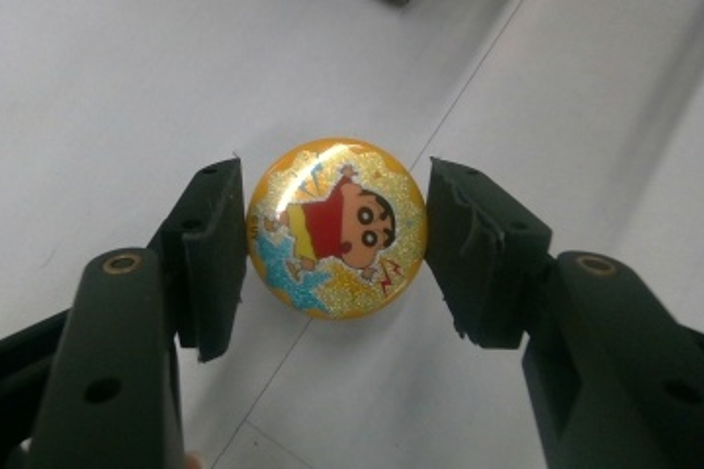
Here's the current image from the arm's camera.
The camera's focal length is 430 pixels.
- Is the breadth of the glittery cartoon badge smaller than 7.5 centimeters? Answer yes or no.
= Yes.
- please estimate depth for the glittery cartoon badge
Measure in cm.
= 9.2
